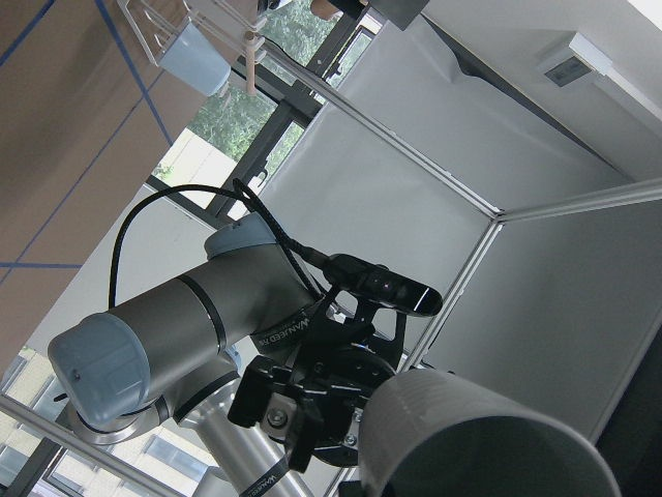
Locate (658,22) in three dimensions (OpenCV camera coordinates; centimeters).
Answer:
(139.0, -97.4, 202.7)

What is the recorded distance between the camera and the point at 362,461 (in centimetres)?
18.6

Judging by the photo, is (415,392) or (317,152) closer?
(415,392)

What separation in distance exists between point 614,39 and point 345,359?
2.519m

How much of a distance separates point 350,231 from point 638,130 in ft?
5.555

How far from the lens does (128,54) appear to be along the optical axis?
760 mm

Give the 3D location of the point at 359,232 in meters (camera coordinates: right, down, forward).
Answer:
(0.159, -0.107, 2.732)

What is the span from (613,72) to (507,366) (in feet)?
5.452

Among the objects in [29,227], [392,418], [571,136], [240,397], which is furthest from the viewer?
[571,136]

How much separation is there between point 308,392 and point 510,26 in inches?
108.53

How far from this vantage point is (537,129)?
299.6cm

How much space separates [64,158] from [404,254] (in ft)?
7.115

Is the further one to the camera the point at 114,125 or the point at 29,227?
the point at 114,125

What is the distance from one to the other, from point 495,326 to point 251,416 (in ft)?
9.143

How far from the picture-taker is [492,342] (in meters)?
2.822

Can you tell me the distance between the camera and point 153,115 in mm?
1037

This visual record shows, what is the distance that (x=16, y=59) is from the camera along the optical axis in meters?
0.531

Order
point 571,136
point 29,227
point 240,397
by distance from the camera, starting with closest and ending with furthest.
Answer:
1. point 240,397
2. point 29,227
3. point 571,136

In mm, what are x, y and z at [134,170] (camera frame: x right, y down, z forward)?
(-470, -194, 1151)

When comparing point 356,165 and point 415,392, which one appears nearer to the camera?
point 415,392

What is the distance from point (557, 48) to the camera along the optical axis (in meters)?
2.464

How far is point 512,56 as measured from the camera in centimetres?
272.1

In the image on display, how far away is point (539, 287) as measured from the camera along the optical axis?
2.880 metres
